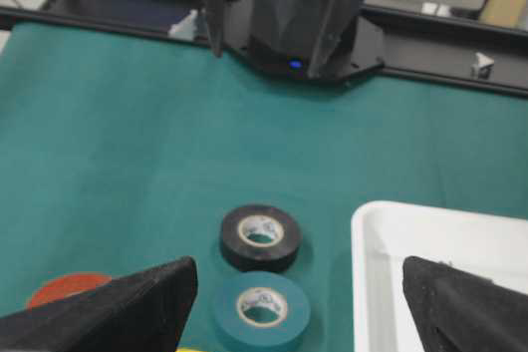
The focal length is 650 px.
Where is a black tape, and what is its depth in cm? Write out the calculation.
Location: (260, 234)
Edge pixels: (221, 236), (300, 239)
Span in the image = √((300 - 221)² + (239 - 236)²) = 79 px
Actual span ≈ 6.2 cm
Distance from the camera = focal length · actual span / span in the image = 650 · 6.2 / 79 = 51.0 cm
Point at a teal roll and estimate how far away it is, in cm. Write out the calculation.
Location: (262, 309)
Edge pixels: (215, 316), (309, 316)
Span in the image = 309 - 215 = 94 px
Actual span ≈ 6.6 cm
Distance from the camera = focal length · actual span / span in the image = 650 · 6.6 / 94 = 45.6 cm
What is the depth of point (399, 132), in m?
0.69
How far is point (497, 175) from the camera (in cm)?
66.3
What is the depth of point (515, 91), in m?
0.79
